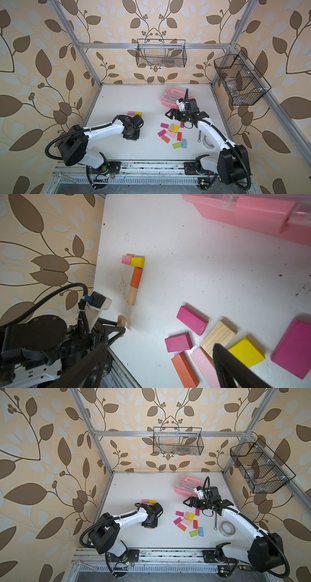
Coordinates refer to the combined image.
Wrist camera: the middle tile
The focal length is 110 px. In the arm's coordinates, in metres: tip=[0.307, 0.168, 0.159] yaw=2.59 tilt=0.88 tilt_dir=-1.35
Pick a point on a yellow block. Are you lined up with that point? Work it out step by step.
Yellow block: at (137, 262)
Going straight down, the gripper lands at: (207, 326)
Gap right in the image ~ -0.200 m
Gap up in the image ~ 0.163 m
Image right, in the arm's axes = (cos(yaw), sin(yaw)) = (cos(2.59), sin(2.59)) = (-0.852, 0.524)
Image up, in the arm's axes = (-sin(yaw), cos(yaw)) = (-0.524, -0.852)
Move = gap right * image right + gap up * image up = -0.200 * (-0.852, 0.524) + 0.163 * (-0.524, -0.852) = (0.085, -0.244) m
Target = tip + move = (0.307, 0.168) + (0.085, -0.244) = (0.392, -0.076) m
Distance to move = sqrt(0.085**2 + (-0.244)**2) = 0.258 m
Lined up (within 0.02 m)? 0.258 >= 0.02, so no
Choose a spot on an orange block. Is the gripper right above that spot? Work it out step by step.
Orange block: at (137, 274)
Going straight down, the gripper lands at: (207, 326)
Gap right in the image ~ -0.203 m
Gap up in the image ~ 0.125 m
Image right, in the arm's axes = (cos(yaw), sin(yaw)) = (cos(2.59), sin(2.59)) = (-0.852, 0.524)
Image up, in the arm's axes = (-sin(yaw), cos(yaw)) = (-0.524, -0.852)
Move = gap right * image right + gap up * image up = -0.203 * (-0.852, 0.524) + 0.125 * (-0.524, -0.852) = (0.107, -0.213) m
Target = tip + move = (0.307, 0.168) + (0.107, -0.213) = (0.414, -0.045) m
Distance to move = sqrt(0.107**2 + (-0.213)**2) = 0.238 m
Lined up (within 0.02 m)? 0.238 >= 0.02, so no
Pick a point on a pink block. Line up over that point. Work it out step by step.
Pink block: at (126, 259)
Going straight down, the gripper lands at: (207, 326)
Gap right in the image ~ -0.270 m
Gap up in the image ~ 0.189 m
Image right, in the arm's axes = (cos(yaw), sin(yaw)) = (cos(2.59), sin(2.59)) = (-0.852, 0.524)
Image up, in the arm's axes = (-sin(yaw), cos(yaw)) = (-0.524, -0.852)
Move = gap right * image right + gap up * image up = -0.270 * (-0.852, 0.524) + 0.189 * (-0.524, -0.852) = (0.131, -0.303) m
Target = tip + move = (0.307, 0.168) + (0.131, -0.303) = (0.438, -0.135) m
Distance to move = sqrt(0.131**2 + (-0.303)**2) = 0.330 m
Lined up to begin with (within 0.02 m)? 0.330 >= 0.02, so no
